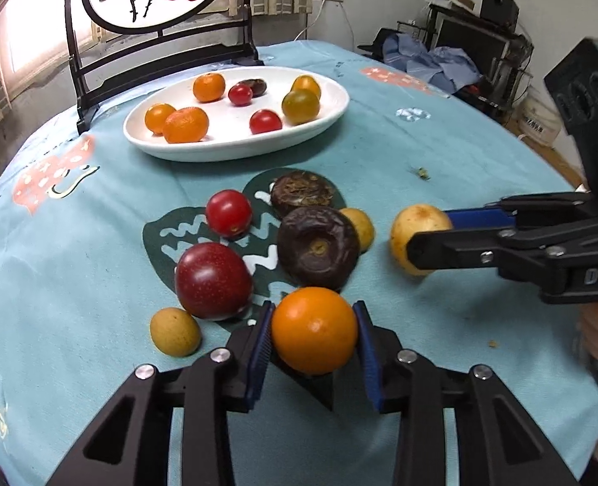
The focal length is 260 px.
**Going by depth from the camera, is pixel (171, 281) the nearer one relative to pixel (159, 47)?
Options: No | Yes**
Yes

**what is distance of pixel (400, 120) to the camera
Options: 43 cm | 27 cm | 70 cm | 114 cm**
27 cm

**What is the true 3D distance from pixel (268, 427) to pixel (171, 281)?
Options: 46 cm | 16 cm | 27 cm | 10 cm**
10 cm

**Calculate the distance from pixel (410, 116) to pixel (211, 62).
Options: 77 cm | 39 cm**
39 cm

**Tell me the distance between the camera and pixel (268, 427).
Options: 1 cm | 10 cm | 2 cm | 5 cm**
10 cm

**What is the distance between the camera and pixel (211, 62)?
Options: 59 cm | 40 cm**
40 cm

**What's the depth of pixel (346, 353) in this frame?
Options: 3 cm | 5 cm | 9 cm | 1 cm**
9 cm

